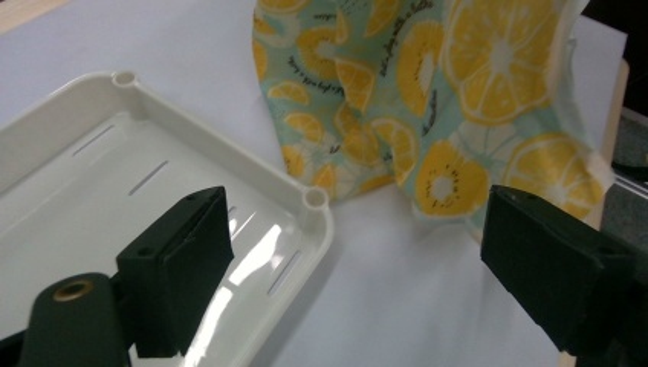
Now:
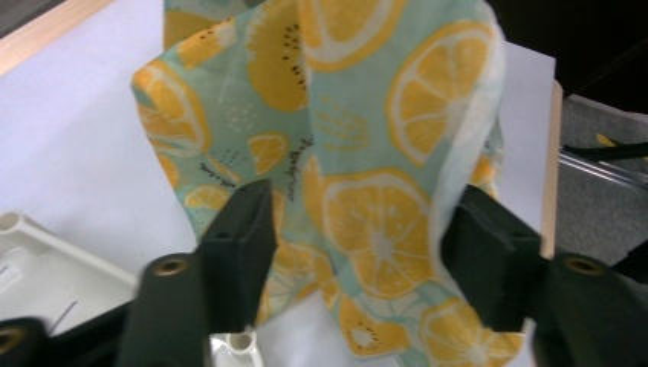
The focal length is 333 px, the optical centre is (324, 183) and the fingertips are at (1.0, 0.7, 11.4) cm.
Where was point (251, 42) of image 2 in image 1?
out of view
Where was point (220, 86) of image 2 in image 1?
out of view
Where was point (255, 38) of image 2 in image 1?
out of view
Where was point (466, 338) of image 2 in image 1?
[553, 175]
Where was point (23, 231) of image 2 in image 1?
[138, 88]
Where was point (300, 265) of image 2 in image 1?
[369, 157]
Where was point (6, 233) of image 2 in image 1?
[124, 87]
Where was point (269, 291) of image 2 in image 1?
[337, 176]
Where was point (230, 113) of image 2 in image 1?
out of view
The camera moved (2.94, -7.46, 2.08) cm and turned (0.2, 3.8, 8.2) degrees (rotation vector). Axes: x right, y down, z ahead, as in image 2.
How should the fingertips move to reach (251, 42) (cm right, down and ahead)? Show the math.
In image 1: out of view, so can't triangulate
Depth by eye ~ 12.1 cm
Right of the camera = (x - centre x) * depth / focal length = (251 - 324) * 12.1 / 333 = -2.7 cm
Down from the camera = (y - centre y) * depth / focal length = (42 - 183) * 12.1 / 333 = -5.1 cm
From the fingertips = (right, down, depth) - fingertips = (-2.7, -5.1, 12.1) - (1.0, 0.7, 11.4) = (-3.7, -5.8, 0.7) cm
Between the fingers? no
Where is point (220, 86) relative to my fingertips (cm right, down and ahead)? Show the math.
In image 1: out of view, so can't triangulate
Depth by eye ~ 12.8 cm
Right of the camera = (x - centre x) * depth / focal length = (220 - 324) * 12.8 / 333 = -4.0 cm
Down from the camera = (y - centre y) * depth / focal length = (86 - 183) * 12.8 / 333 = -3.7 cm
From the fingertips = (right, down, depth) - fingertips = (-4.0, -3.7, 12.8) - (1.0, 0.7, 11.4) = (-5.0, -4.4, 1.4) cm
Between the fingers? no
